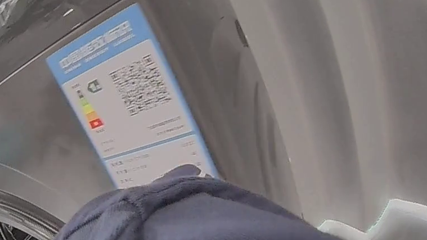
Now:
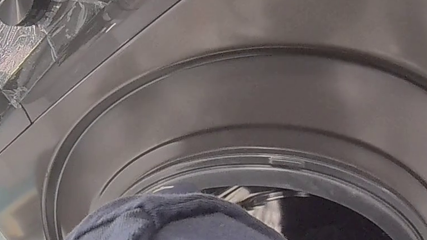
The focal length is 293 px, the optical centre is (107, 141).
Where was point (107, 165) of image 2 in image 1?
out of view
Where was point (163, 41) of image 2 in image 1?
out of view
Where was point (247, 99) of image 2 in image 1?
out of view
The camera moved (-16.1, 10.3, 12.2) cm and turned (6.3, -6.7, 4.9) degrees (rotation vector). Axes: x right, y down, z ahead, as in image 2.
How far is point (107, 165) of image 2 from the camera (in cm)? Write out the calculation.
Match in image 1: out of view, so can't triangulate
Depth by eye ≈ 24.5 cm
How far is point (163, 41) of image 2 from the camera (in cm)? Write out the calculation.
Match in image 1: out of view, so can't triangulate
Depth by eye ≈ 16.6 cm
